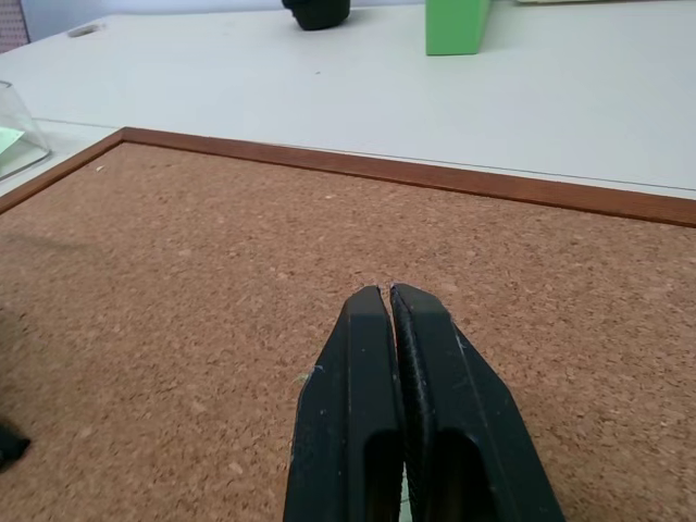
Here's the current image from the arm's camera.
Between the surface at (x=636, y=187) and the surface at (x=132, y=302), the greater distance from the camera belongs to the surface at (x=636, y=187).
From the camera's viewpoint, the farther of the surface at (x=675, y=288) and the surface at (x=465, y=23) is the surface at (x=465, y=23).
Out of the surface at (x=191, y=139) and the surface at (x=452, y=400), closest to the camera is the surface at (x=452, y=400).
